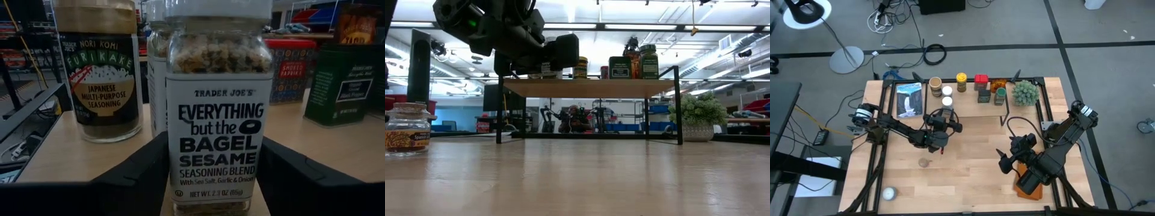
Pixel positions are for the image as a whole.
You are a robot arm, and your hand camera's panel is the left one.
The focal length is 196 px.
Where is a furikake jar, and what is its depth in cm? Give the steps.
Position in the image: (99, 66)
Endpoints: (66, 73), (139, 65)
Apparent size = √((139 − 66)² + (73 − 65)²) = 73 px
Real size ≈ 5.4 cm
Distance = focal length × real size / apparent size = 196 × 5.4 / 73 = 14.5 cm
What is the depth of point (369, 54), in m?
0.179
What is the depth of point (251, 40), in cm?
7.3
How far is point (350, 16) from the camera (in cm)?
24.5
